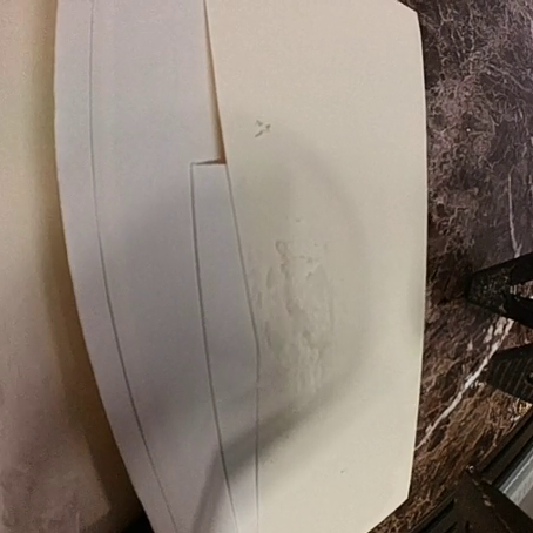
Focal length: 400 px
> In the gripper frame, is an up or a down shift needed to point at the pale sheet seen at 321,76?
Up.
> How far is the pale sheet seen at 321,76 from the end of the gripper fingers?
About 11.6cm.
